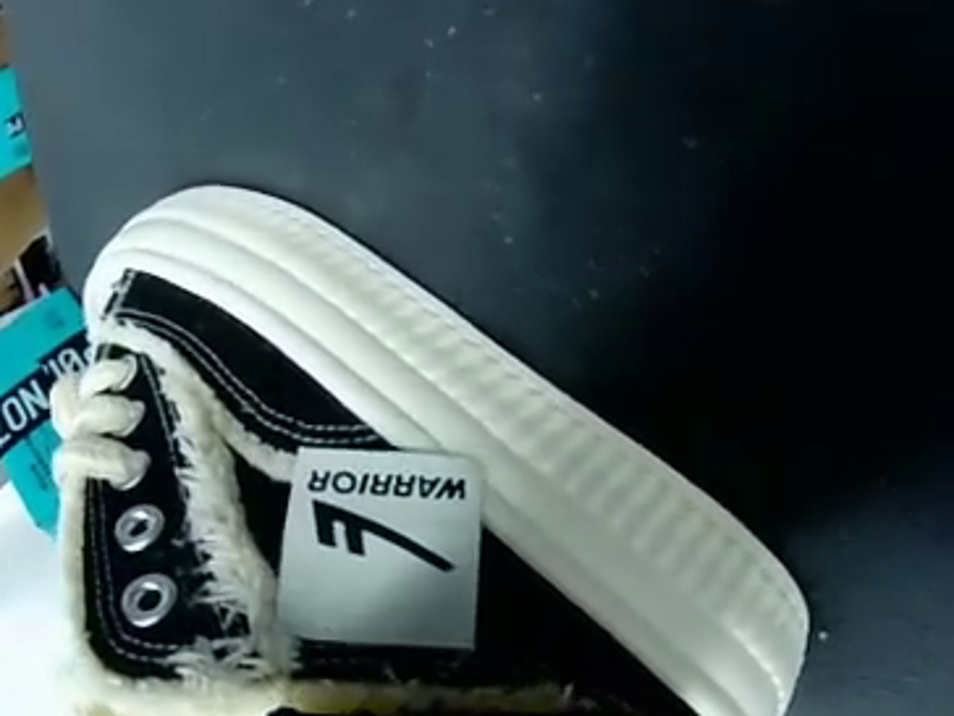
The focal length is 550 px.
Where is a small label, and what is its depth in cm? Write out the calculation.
Location: (378, 567)
Edge pixels: (284, 541), (478, 553)
Size in pixels = √((478 − 284)² + (553 − 541)²) = 194 px
Real size ≈ 3.5 cm
Distance = focal length × real size / size in pixels = 550 × 3.5 / 194 = 9.9 cm
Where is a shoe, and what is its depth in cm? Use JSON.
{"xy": [258, 339], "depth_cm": 12.1}
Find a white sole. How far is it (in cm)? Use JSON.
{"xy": [588, 507], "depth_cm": 10.1}
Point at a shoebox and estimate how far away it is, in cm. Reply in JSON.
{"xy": [11, 371], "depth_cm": 39.8}
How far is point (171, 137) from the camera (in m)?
0.15
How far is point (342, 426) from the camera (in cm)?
11.0
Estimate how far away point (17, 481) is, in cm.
35.4
